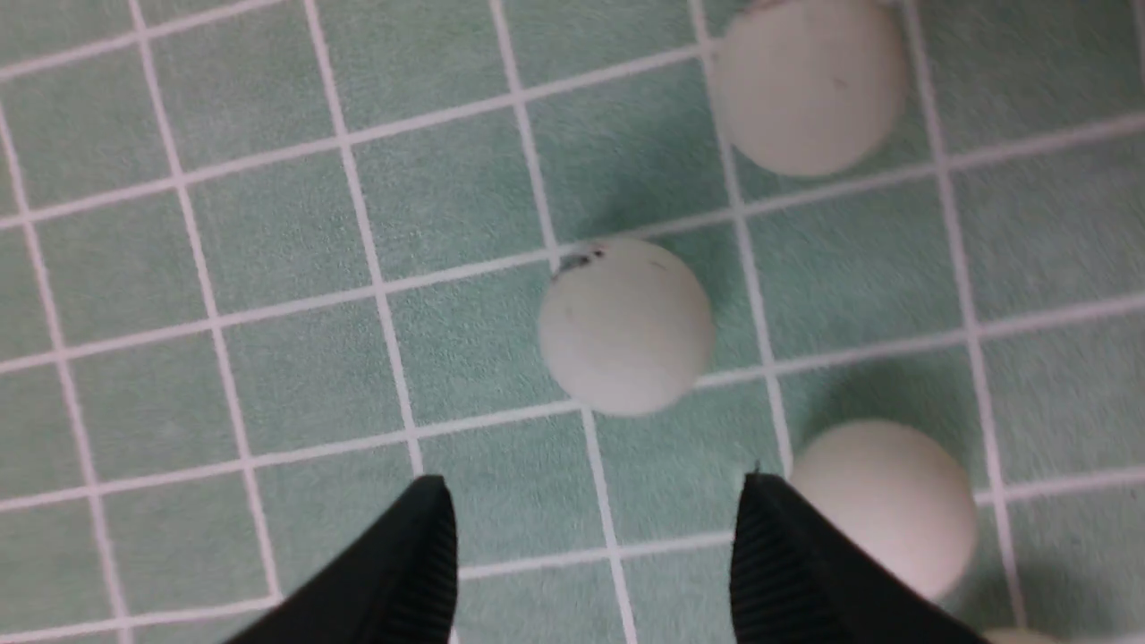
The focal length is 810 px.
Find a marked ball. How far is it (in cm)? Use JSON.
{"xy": [625, 326], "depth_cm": 17.8}
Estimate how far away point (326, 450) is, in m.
0.22
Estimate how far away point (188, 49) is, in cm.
21.7
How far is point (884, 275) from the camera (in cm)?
19.6
